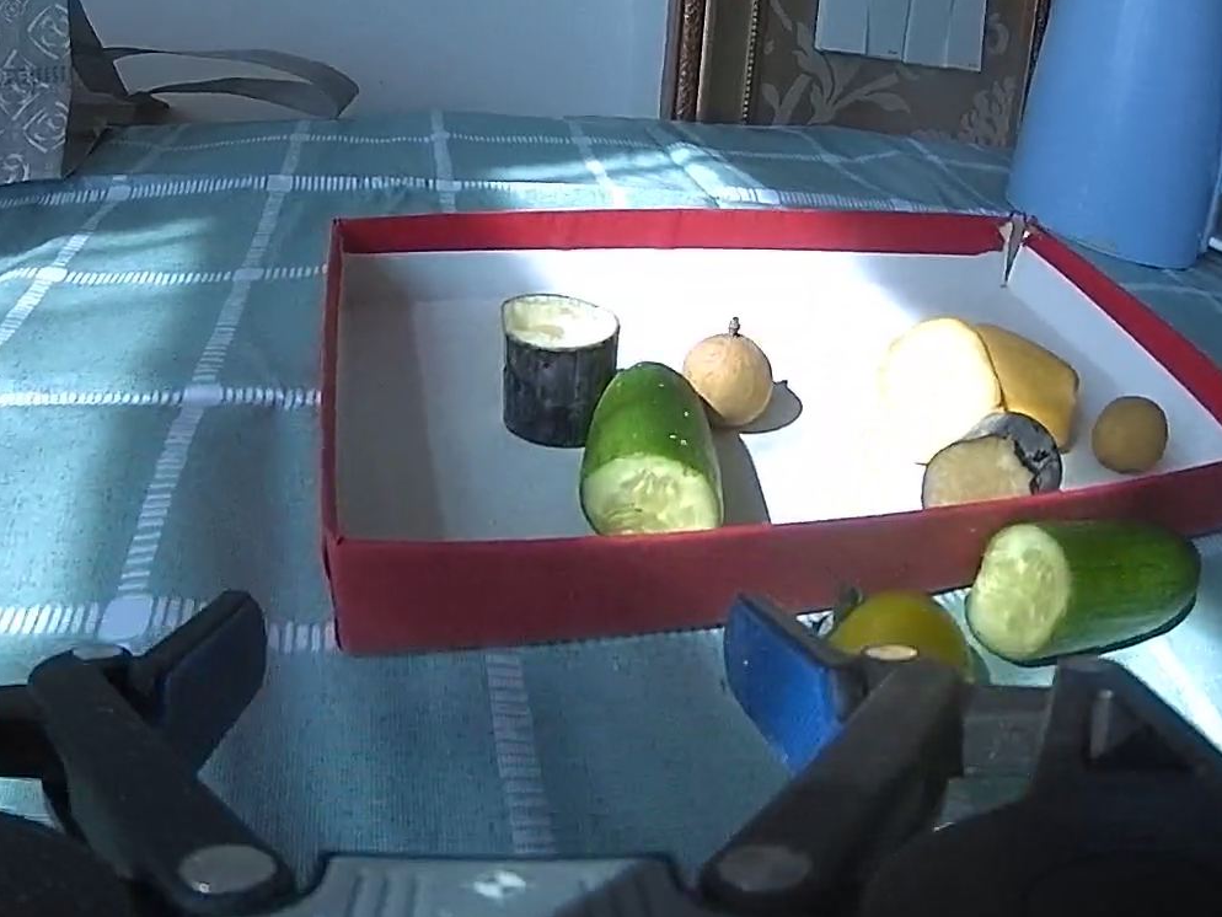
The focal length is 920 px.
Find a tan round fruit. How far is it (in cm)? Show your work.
Pixel: (730, 373)
Edge pixels: (706, 337), (759, 419)
Apparent size = √((759 − 706)² + (419 − 337)²) = 98 px
True size ≈ 3.0 cm
Distance = focal length × true size / apparent size = 920 × 3.0 / 98 = 28.2 cm
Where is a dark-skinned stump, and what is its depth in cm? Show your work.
Pixel: (558, 369)
Edge pixels: (559, 295), (559, 448)
Apparent size = 448 − 295 = 153 px
True size ≈ 4.6 cm
Distance = focal length × true size / apparent size = 920 × 4.6 / 153 = 27.7 cm
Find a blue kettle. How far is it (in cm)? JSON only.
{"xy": [1130, 96], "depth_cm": 44.9}
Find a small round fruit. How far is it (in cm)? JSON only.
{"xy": [1130, 434], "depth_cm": 25.8}
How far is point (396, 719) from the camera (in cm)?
18.4
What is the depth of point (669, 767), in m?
0.176
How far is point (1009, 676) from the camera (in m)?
0.194
